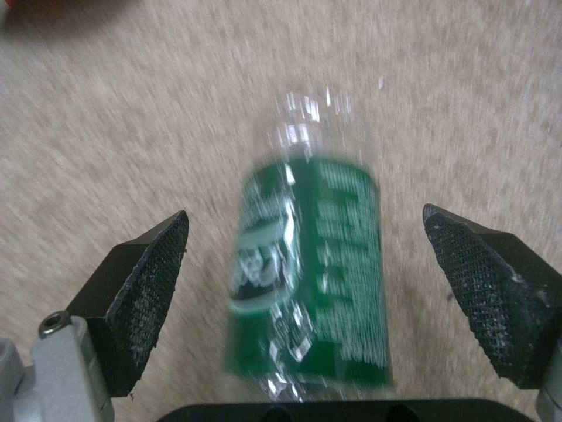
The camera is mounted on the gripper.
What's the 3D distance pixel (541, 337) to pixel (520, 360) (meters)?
0.008

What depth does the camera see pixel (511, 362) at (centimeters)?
8.1

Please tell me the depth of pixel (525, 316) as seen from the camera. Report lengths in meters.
0.076

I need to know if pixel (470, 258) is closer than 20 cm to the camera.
Yes

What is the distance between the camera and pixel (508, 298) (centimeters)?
8.1

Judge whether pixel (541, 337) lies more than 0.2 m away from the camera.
No

